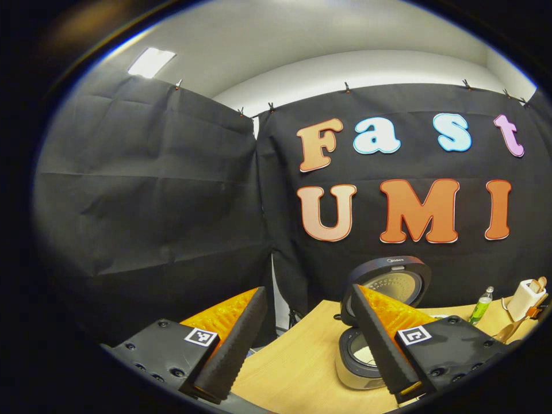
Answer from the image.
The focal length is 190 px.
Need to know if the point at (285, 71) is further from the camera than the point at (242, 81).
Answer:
No.
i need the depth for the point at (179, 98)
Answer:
About 29.3 in.
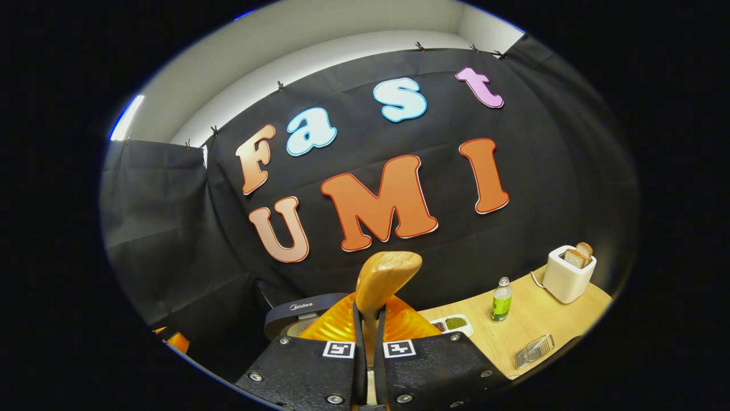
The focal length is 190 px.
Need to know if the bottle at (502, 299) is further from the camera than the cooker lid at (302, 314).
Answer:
Yes.
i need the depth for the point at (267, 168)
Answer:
About 28.8 in.
